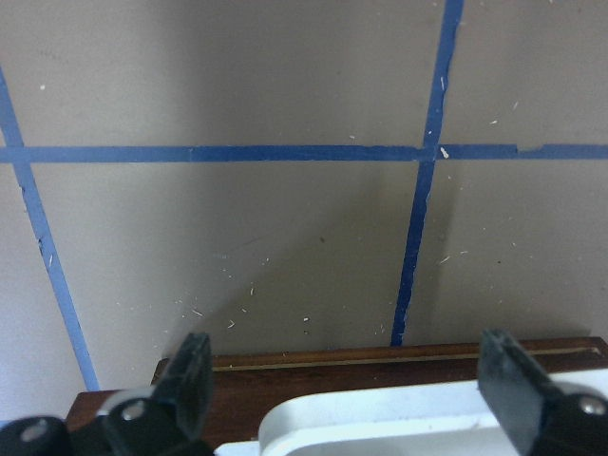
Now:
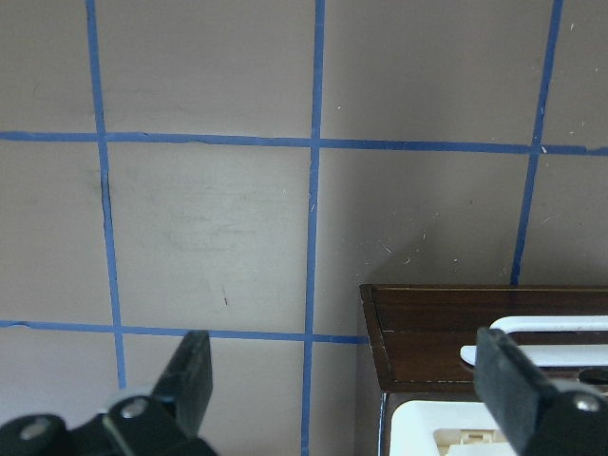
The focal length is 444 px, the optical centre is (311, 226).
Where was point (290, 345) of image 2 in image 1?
hidden
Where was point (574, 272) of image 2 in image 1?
[485, 323]
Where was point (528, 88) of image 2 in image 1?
[417, 41]
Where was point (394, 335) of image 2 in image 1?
out of view
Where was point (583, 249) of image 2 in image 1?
[501, 294]
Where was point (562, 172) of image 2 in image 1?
[475, 188]
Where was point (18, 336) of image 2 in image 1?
out of view
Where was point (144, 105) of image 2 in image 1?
out of view
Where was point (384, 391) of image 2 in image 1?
out of view
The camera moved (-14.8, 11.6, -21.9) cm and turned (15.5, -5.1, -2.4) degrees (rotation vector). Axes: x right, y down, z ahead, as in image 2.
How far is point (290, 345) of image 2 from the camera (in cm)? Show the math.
Match in image 1: hidden, so can't triangulate
Estimated depth ~ 55.1 cm
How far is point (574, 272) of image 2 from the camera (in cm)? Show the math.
Match in image 1: (485, 323)
Lens distortion: small
Without the rotation = (485, 323) rotated by (-15.5, 5.1, 2.4) degrees = (547, 478)
Shift in y = 478 - 272 = 206 px
Pixels from centre = 478 - 226 = 252 px
Depth = (focal length * move down - pixels from centre * move ahead) / shift = (444 * 11.6 - 252 * (-21.9)) / 206 = (5150.4 - (-5518.8)) / 206 = 10669.2 / 206 = 51.8 cm
